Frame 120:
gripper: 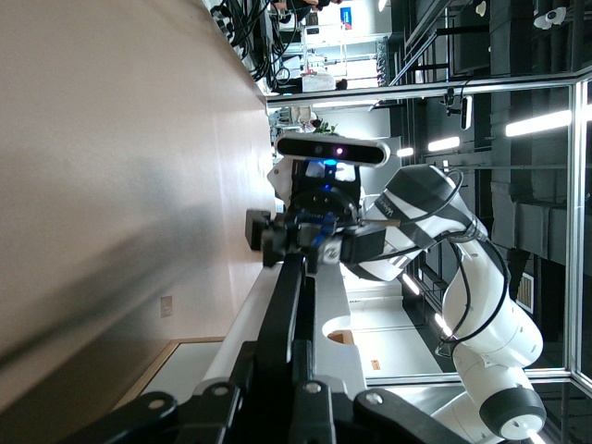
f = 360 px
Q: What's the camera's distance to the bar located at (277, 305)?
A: 0.168 m
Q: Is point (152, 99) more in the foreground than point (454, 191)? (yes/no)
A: Yes
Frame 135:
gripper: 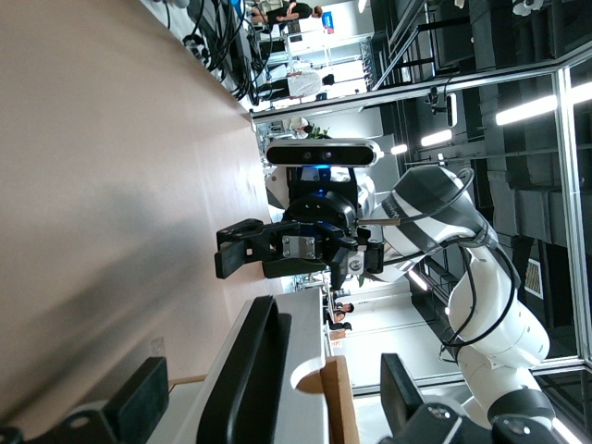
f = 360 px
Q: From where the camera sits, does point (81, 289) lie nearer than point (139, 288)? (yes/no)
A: Yes
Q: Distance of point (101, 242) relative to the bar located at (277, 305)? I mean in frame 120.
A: 0.202 m
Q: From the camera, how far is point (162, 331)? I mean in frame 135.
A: 0.424 m
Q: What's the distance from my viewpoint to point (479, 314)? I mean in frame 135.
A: 0.601 m
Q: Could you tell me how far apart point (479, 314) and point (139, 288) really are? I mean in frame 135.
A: 0.530 m
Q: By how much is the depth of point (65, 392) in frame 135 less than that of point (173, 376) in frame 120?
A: 0.077 m
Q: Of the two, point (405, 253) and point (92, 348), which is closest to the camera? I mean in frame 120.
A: Point (92, 348)
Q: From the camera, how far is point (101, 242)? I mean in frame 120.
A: 0.296 m
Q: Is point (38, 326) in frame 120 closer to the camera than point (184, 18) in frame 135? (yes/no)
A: Yes
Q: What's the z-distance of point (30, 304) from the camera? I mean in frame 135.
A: 0.247 m
